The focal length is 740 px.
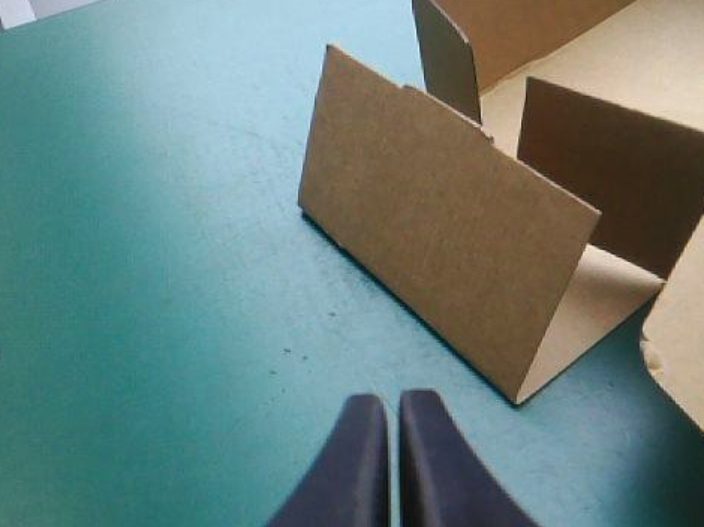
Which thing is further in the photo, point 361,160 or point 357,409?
point 361,160

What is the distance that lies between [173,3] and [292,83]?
0.578 feet

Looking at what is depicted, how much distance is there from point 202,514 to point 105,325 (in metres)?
0.128

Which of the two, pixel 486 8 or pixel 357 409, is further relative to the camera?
pixel 486 8

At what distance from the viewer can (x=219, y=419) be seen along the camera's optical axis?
351 millimetres

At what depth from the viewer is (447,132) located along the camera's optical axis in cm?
33.5

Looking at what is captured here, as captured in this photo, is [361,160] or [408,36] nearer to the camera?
[361,160]

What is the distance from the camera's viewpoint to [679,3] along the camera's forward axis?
52.2 cm

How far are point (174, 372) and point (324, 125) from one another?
151 mm

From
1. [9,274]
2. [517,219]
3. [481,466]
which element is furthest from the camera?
[9,274]

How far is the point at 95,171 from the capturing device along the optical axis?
493 mm

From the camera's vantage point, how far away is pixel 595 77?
1.575 feet

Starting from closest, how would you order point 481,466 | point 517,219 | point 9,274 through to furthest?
point 481,466, point 517,219, point 9,274

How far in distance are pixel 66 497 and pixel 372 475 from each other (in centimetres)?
28.7

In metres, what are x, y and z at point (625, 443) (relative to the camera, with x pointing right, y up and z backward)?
(0.116, -0.077, -0.314)

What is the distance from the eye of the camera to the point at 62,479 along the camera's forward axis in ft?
1.126

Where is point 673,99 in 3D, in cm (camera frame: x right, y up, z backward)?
(20.0, 10.2, -45.4)

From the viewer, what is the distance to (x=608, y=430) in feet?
1.047

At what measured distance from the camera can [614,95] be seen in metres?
0.465

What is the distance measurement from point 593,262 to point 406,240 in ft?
0.327

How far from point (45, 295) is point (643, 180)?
32.0cm

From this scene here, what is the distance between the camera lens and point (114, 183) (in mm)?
483

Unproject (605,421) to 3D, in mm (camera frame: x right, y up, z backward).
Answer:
(111, -69, -322)
